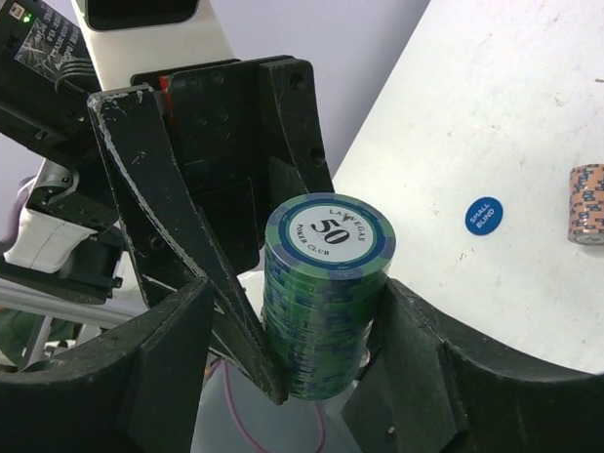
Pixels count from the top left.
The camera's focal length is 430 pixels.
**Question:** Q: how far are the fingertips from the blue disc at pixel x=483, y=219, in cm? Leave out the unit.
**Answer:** 42.7

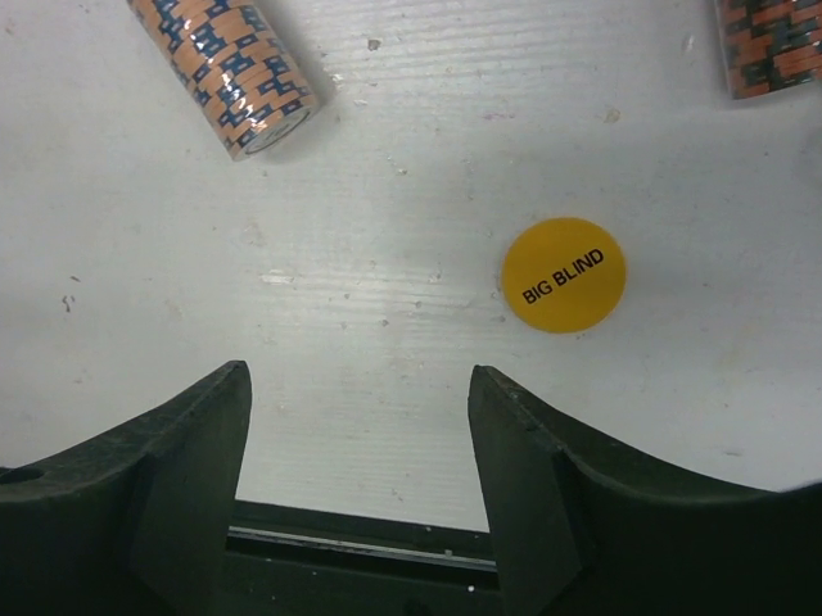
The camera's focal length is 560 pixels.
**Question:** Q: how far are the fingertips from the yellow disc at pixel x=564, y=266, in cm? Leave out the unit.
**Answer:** 11.6

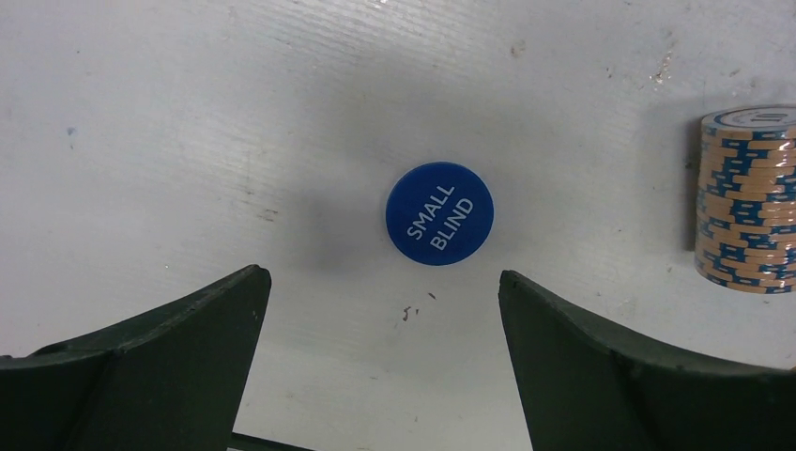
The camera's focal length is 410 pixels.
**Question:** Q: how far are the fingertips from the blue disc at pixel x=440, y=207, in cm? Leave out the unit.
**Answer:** 5.0

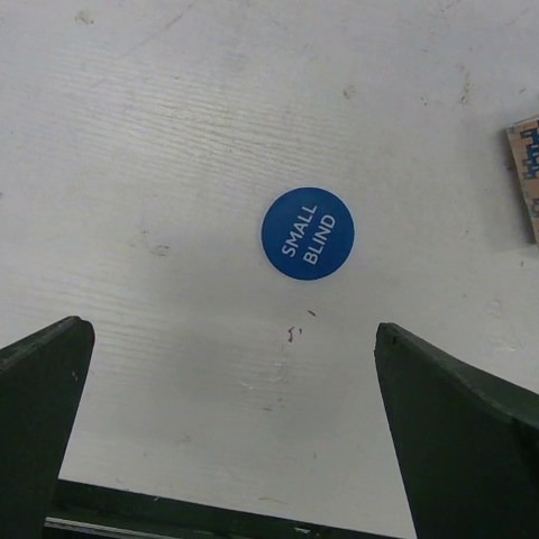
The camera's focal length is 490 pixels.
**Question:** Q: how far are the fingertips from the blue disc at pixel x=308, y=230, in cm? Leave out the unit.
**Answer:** 12.1

